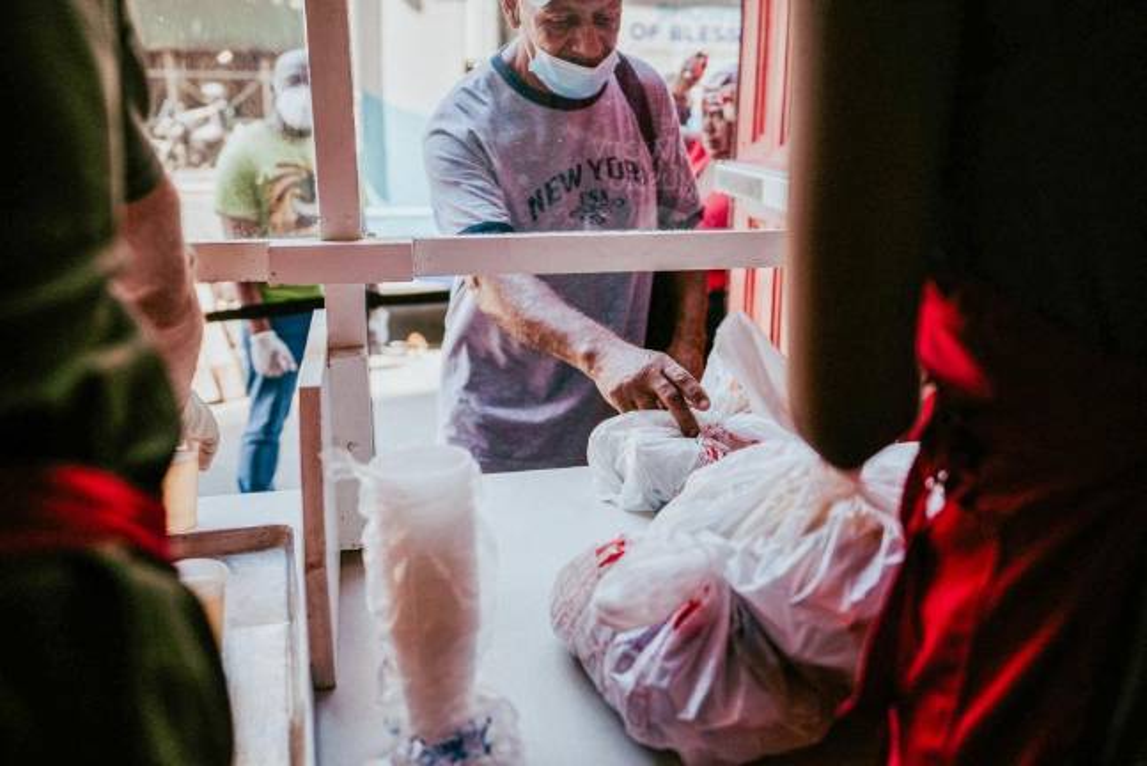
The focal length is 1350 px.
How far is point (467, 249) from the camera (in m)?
2.074
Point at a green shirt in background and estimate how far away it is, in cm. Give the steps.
Location: (270, 190)
Edge pixels: (252, 123), (298, 298)
Size in the image = √((298 − 252)² + (298 − 123)²) = 181 px
Actual size ≈ 54.5 cm
Depth = focal length × actual size / size in the image = 1350 × 54.5 / 181 = 406.5 cm
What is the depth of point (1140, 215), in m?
1.487
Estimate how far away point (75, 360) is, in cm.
130.3
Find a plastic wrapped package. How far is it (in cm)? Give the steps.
Location: (669, 454)
Edge pixels: (598, 492), (782, 367)
Size in the image = √((782 − 598)² + (492 − 367)²) = 222 px
Actual size ≈ 36.0 cm
Depth = focal length × actual size / size in the image = 1350 × 36.0 / 222 = 218.9 cm
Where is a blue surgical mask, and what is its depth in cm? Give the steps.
Location: (571, 75)
Edge pixels: (530, 70), (608, 78)
Size in the image = √((608 − 530)² + (78 − 70)²) = 78 px
Actual size ≈ 15.3 cm
Depth = focal length × actual size / size in the image = 1350 × 15.3 / 78 = 264.8 cm
